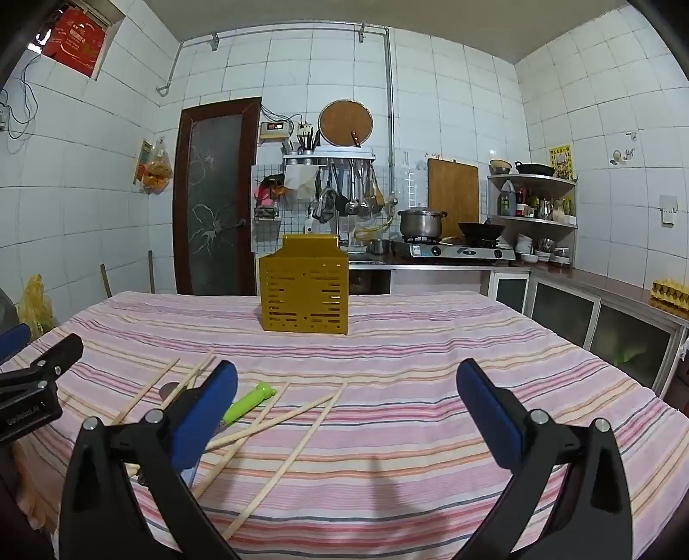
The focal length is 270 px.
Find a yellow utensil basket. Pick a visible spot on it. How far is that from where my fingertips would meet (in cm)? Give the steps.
Where the fingertips would meet: at (348, 355), depth ≈ 12.9 cm
Yellow utensil basket: at (305, 278), depth ≈ 43.6 cm
Forward = object depth - fingertip depth = 43.6 - 12.9 = 30.7 cm
Right of the fingertips ≈ -6.9 cm
Down from the fingertips ≈ -4.3 cm
Distance = √(forward² + right² + down²) = √(30.7² + (-6.9)² + (-4.3)²) = 31.8 cm
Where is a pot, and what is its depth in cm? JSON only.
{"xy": [420, 222], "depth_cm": 138.9}
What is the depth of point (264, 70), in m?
1.430
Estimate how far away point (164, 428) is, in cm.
5.5
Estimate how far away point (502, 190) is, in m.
1.690
